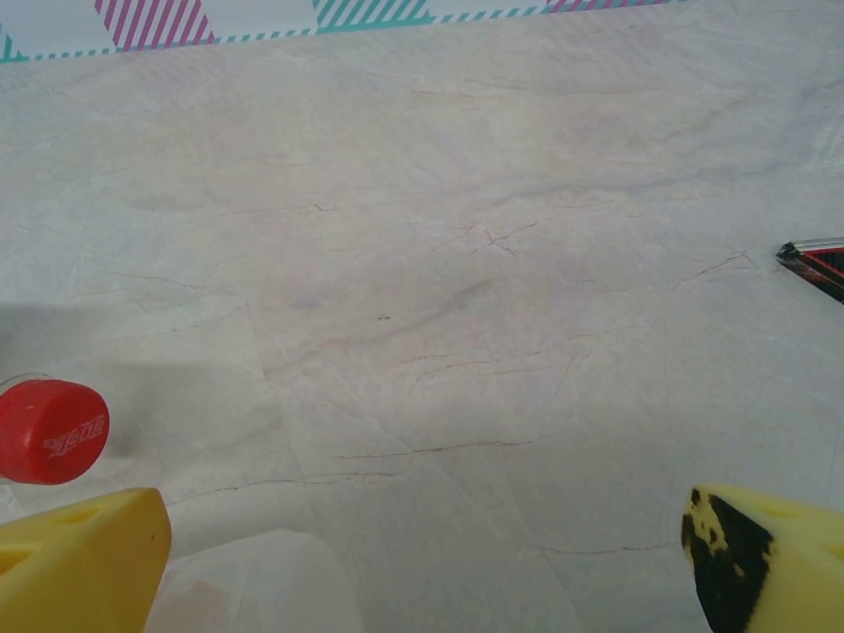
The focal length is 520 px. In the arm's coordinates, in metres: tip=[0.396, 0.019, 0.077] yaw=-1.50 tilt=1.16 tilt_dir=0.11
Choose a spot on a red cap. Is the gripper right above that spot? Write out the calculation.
Red cap: at (50, 429)
Where the gripper would land: (446, 596)
Error right in the image ≈ -0.108 m
Error up in the image ≈ 0.037 m
Image right, in the arm's axes = (cos(yaw), sin(yaw)) = (cos(-1.50), sin(-1.50)) = (0.071, -0.997)
Image up, in the arm's axes = (-sin(yaw), cos(yaw)) = (0.997, 0.071)
Move = error right × image right + error up × image up = -0.108 × (0.071, -0.997) + 0.037 × (0.997, 0.071) = (0.029, 0.110) m
Target = tip + move = (0.396, 0.019) + (0.029, 0.110) = (0.425, 0.129) m
Length of the move = √(0.029² + 0.110²) = 0.114 m
Lined up (within 0.02 m)? 0.114 ≥ 0.02, so no
